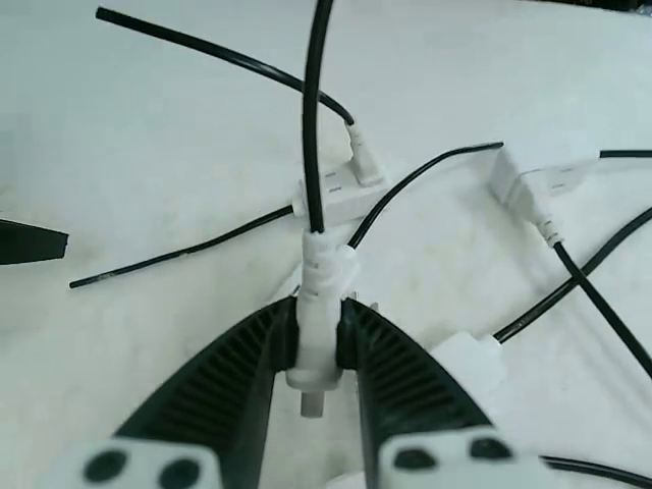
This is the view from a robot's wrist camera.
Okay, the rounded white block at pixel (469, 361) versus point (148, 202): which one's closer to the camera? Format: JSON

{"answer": "rounded white block at pixel (469, 361)"}

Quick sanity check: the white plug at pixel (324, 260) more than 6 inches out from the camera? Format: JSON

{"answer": false}

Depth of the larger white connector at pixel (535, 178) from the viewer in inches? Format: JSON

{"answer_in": 9.5}

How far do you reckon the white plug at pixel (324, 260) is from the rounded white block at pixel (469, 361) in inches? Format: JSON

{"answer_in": 4.1}

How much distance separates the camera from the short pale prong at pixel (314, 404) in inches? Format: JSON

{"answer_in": 5.4}

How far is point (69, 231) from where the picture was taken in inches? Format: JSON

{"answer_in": 10.8}

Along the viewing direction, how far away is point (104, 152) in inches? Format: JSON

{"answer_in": 12.3}

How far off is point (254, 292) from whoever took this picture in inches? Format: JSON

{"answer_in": 9.5}

